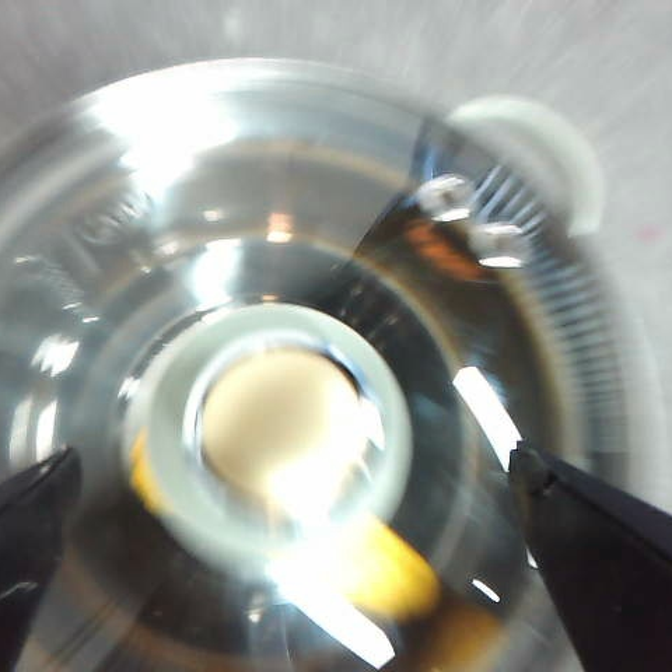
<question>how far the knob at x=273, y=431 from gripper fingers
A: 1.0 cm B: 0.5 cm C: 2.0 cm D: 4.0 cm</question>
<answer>C</answer>
